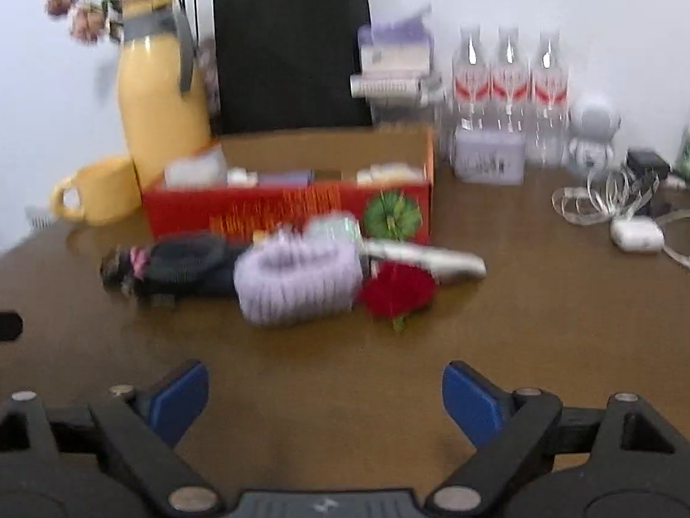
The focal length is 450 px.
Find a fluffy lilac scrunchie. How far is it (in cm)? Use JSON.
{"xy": [287, 279], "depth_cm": 32.6}
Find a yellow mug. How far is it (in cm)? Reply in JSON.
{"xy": [106, 186], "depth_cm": 57.8}
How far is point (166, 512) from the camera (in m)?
0.05
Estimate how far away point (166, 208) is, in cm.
48.6
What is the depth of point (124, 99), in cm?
58.4
